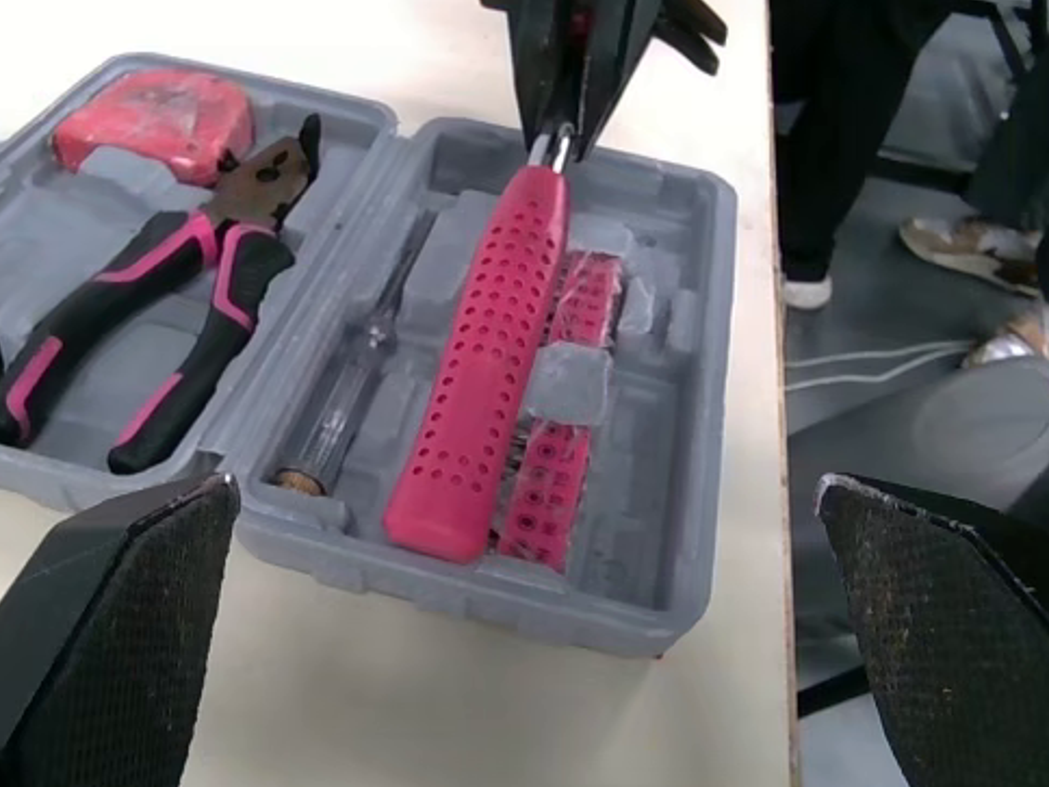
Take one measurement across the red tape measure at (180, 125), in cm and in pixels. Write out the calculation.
True span ≈ 6.3 cm
Edge pixels: (73, 112), (251, 135)
Span in pixels = √((251 - 73)² + (135 - 112)²) = 179 px
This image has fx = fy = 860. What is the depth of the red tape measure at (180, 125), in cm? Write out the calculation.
Distance from the camera = focal length × true span / span in pixels = 860 × 6.3 / 179 = 30.3 cm
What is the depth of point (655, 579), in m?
0.211
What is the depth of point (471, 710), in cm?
18.9
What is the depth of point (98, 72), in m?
0.323
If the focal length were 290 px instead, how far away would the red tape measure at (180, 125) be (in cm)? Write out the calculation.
Distance from the camera = focal length × true span / span in pixels = 290 × 6.3 / 179 = 10.2 cm
